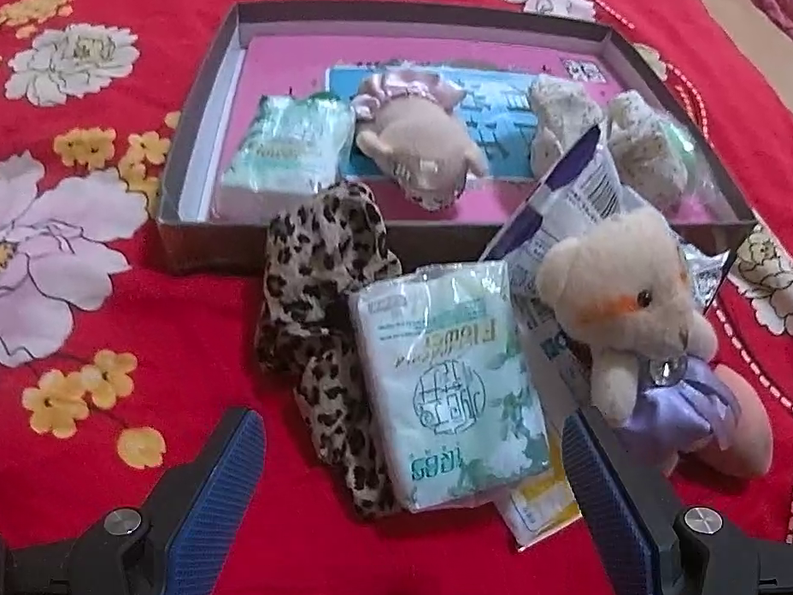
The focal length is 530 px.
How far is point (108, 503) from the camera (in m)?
0.156
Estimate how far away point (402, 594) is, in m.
0.162
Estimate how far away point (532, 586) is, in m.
0.170
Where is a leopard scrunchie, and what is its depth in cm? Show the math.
Location: (316, 306)
Edges: (327, 465), (328, 185)
Span in pixels = sqrt((328 - 327)**2 + (465 - 185)**2) = 280 px
Actual span ~ 10.4 cm
Depth = focal length * actual span / span in pixels = 530 * 10.4 / 280 = 19.7 cm
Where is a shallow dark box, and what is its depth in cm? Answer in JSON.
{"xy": [210, 118], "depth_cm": 28.1}
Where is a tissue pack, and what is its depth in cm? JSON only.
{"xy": [283, 147], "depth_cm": 23.6}
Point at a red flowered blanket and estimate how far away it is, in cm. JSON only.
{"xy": [0, 459], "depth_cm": 15.1}
